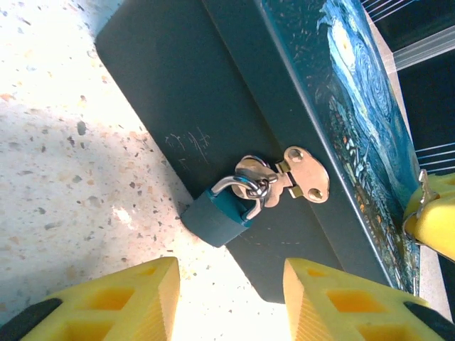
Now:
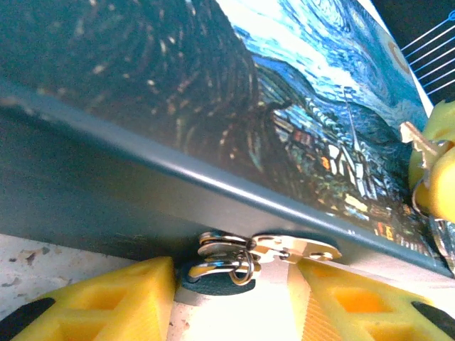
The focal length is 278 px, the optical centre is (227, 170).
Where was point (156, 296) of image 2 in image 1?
on the gripper
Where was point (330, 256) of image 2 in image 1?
moved
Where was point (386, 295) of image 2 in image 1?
on the gripper
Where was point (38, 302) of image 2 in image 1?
on the gripper
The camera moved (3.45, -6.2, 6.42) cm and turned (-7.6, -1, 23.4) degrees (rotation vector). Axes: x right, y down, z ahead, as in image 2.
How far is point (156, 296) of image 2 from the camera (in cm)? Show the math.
Same point in image 1: it moves with the camera, so can't triangulate
Depth by eye ~ 7.2 cm
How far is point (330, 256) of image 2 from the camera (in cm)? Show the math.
Same point in image 1: it moved, so can't triangulate
Depth by eye ~ 6.6 cm
